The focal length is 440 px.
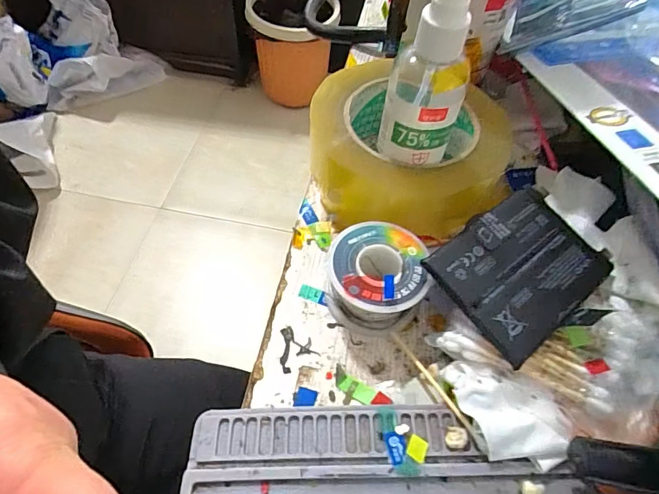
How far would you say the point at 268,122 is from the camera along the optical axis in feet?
4.74

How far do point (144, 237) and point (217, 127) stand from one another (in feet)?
1.58

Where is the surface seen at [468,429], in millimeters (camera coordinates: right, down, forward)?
(63, 84, 203)

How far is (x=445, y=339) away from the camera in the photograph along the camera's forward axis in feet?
0.72

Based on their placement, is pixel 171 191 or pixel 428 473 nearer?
pixel 428 473

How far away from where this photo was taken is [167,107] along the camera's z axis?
1463mm

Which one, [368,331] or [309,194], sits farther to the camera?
[309,194]

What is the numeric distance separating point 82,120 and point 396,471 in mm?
1491

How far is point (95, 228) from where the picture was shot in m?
1.15

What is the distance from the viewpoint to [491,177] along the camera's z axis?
0.829ft

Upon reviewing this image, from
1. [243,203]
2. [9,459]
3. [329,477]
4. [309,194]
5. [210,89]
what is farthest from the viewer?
[210,89]

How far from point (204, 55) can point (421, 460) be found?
154.8 cm

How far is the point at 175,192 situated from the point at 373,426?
118.4 centimetres

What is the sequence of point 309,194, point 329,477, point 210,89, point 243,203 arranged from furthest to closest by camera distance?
point 210,89 > point 243,203 > point 309,194 > point 329,477

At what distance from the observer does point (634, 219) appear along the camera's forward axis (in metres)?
0.25

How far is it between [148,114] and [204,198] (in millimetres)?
414

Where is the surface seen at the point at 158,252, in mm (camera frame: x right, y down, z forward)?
(-437, 14, 1129)

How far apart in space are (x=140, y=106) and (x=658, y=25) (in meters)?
1.47

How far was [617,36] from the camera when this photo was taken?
29.1 centimetres

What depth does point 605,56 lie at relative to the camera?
294 millimetres

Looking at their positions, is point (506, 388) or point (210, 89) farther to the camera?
point (210, 89)

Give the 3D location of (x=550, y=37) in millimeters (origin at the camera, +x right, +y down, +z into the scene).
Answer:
(146, -139, 294)

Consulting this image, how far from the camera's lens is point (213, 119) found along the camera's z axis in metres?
1.45
